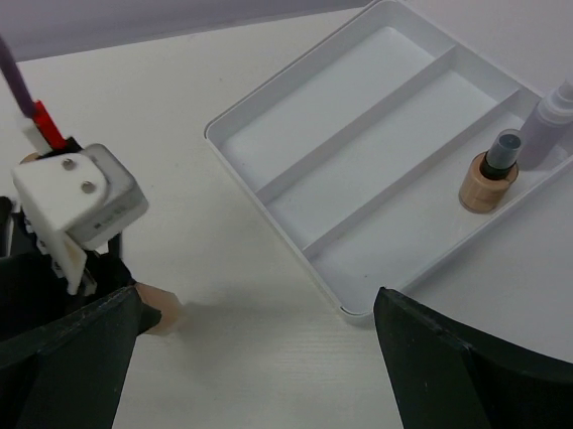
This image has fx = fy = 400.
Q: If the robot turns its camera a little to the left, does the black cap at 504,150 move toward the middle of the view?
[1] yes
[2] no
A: 2
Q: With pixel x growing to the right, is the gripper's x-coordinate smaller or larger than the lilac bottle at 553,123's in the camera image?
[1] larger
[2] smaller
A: 2
